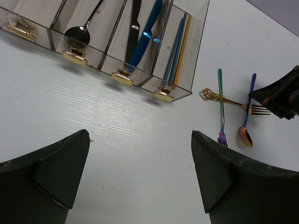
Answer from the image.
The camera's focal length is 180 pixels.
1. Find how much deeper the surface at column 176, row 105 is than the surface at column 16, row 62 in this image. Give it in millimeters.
Measured from the camera, the surface at column 176, row 105 sits behind the surface at column 16, row 62 by 98 millimetres.
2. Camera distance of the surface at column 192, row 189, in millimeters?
The photo places the surface at column 192, row 189 at a depth of 365 millimetres.
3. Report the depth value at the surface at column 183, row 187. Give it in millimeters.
In this image, the depth of the surface at column 183, row 187 is roughly 358 millimetres.
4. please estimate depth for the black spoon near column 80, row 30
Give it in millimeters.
The black spoon near column 80, row 30 lies at roughly 311 millimetres from the camera.
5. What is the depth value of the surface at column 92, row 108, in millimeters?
The estimated depth of the surface at column 92, row 108 from the camera is 315 millimetres.
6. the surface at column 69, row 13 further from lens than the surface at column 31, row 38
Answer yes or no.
yes
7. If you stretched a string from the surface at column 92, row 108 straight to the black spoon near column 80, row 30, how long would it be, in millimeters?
The straight-line distance between the surface at column 92, row 108 and the black spoon near column 80, row 30 is 135 millimetres.
